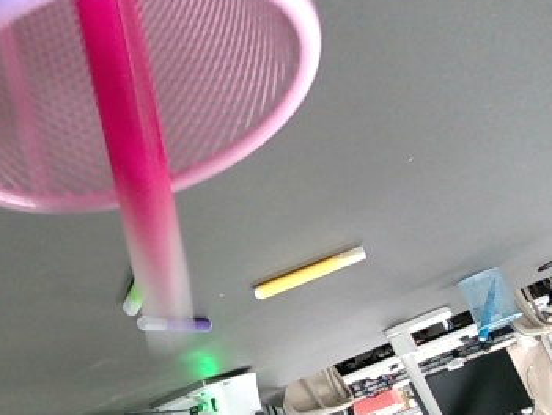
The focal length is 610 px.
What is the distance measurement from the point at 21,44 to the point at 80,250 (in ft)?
0.88

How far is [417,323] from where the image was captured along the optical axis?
4.515 feet

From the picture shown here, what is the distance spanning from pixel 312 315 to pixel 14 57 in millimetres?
800

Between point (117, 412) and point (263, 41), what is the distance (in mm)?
1103

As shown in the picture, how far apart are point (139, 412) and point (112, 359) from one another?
1.816 feet

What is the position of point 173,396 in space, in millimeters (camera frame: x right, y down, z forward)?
(-203, 376, 1178)

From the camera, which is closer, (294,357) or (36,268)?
(36,268)

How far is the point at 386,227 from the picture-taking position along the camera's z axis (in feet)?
2.07

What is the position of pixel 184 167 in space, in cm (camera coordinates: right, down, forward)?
(-2.5, -1.1, 17.0)

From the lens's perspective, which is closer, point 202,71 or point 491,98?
point 202,71

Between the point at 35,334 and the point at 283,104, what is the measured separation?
46.3cm

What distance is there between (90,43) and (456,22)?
0.25m

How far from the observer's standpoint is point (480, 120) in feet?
1.54

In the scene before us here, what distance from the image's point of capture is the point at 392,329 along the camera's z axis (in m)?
1.39

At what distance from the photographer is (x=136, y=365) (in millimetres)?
803

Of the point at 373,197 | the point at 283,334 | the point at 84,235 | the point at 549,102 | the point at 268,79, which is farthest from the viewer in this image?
the point at 283,334

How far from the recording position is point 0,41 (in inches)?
6.33

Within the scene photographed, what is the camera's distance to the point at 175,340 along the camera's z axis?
0.75 meters

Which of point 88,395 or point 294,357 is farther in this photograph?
point 294,357

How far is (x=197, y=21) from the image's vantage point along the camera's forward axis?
0.17m

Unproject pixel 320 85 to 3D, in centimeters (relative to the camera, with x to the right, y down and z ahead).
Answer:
(2.4, -6.6, 34.0)

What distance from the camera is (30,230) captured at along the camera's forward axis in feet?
1.19

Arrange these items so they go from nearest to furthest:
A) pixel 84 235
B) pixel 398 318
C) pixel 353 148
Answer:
1. pixel 84 235
2. pixel 353 148
3. pixel 398 318
